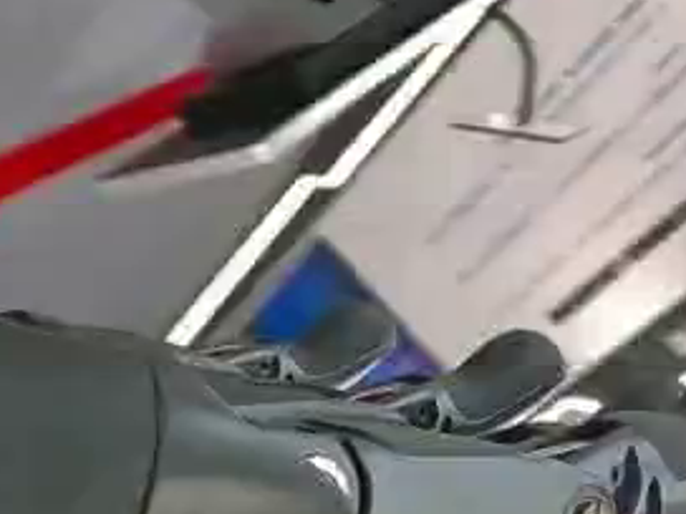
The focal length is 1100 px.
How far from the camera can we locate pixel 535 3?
5.051m

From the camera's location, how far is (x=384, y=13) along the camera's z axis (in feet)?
3.544

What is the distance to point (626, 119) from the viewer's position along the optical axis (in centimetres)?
506.3

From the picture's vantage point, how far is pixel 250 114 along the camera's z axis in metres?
1.027

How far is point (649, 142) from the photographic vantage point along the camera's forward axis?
505.5cm

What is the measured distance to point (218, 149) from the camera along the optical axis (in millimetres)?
1001

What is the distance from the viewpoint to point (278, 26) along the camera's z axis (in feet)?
3.493
